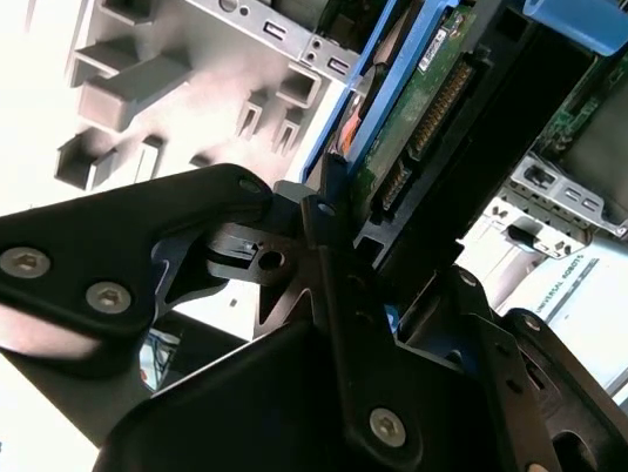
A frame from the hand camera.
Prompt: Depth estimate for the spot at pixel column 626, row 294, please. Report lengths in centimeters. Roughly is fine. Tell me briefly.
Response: Roughly 48 cm.

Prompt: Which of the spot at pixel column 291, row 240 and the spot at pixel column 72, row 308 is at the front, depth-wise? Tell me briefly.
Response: Looks like the spot at pixel column 72, row 308.

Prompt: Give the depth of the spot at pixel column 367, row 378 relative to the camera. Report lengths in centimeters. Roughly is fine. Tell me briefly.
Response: 7 cm, roughly.

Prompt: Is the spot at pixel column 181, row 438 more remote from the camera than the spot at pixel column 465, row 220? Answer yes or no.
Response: No.

